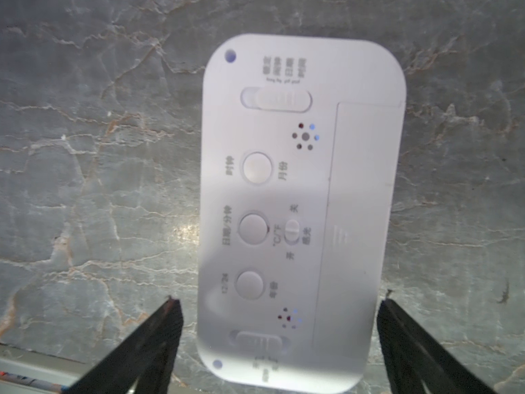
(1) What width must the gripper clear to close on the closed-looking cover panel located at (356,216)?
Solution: 2.4 cm
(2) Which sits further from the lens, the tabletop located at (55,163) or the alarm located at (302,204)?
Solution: the tabletop
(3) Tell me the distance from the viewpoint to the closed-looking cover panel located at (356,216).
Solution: 9.0 cm
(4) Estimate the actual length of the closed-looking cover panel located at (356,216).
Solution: 9.5 cm
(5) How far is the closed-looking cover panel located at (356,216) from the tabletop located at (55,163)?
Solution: 18.3 cm
